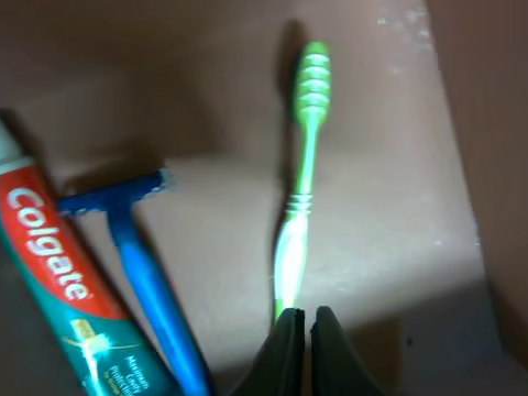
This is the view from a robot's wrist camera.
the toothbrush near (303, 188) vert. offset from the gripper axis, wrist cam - 14 mm up
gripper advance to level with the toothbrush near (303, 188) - 58 mm
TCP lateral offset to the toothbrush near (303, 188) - 2 mm to the right
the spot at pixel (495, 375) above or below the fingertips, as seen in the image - below
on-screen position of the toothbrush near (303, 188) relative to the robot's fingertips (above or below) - above
